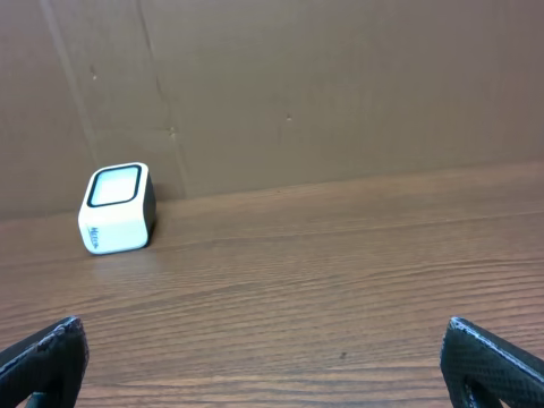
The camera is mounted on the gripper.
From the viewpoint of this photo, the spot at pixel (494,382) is 0.075 meters away.
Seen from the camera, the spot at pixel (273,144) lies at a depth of 0.606 meters.
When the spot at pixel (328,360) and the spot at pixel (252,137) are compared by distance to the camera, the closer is the spot at pixel (328,360).
